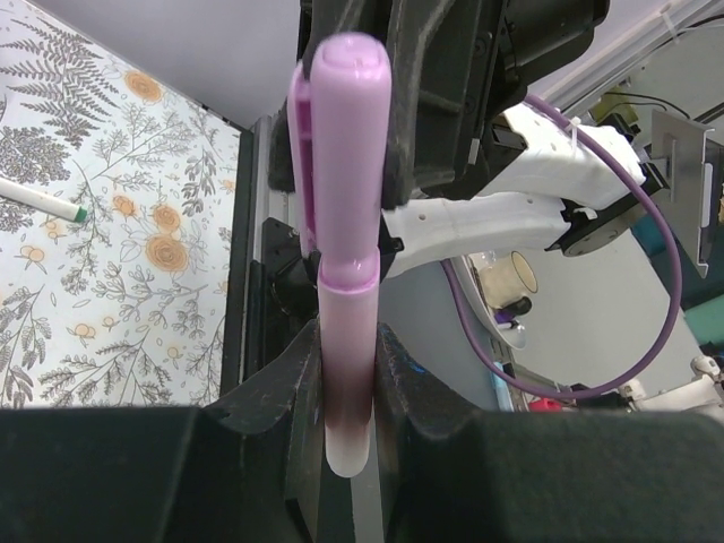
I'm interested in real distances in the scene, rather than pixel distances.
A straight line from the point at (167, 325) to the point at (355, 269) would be 32.1 cm long.
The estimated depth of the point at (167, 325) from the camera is 37.4 cm.
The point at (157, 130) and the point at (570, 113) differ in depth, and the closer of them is the point at (157, 130).
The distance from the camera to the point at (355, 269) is 9.8 cm.
